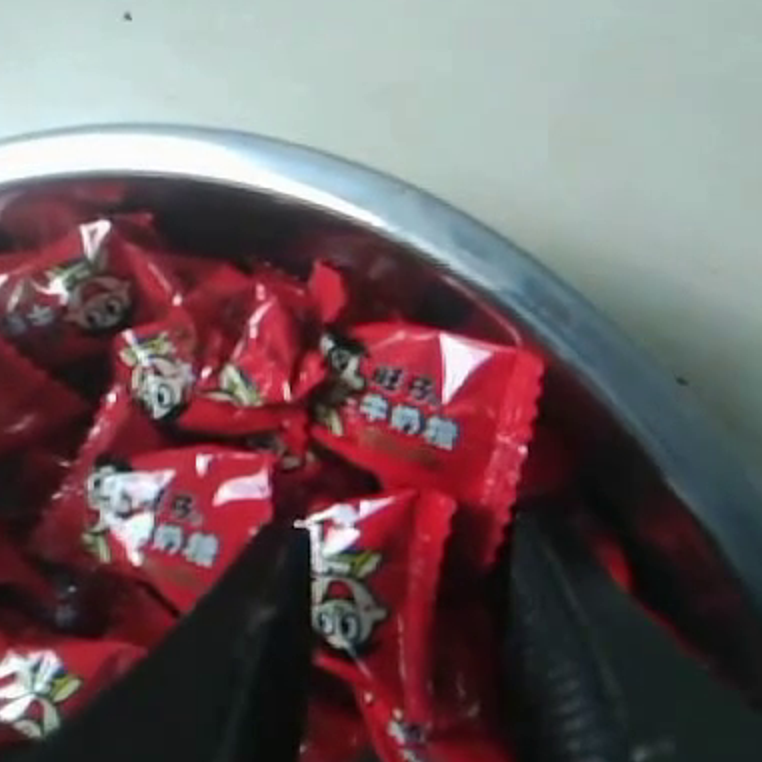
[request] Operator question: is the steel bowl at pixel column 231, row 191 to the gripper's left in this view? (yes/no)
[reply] yes
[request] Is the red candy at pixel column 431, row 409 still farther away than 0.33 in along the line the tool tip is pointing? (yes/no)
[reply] yes
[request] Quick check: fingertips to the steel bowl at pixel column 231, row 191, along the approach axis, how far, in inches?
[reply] approx. 1.5 in
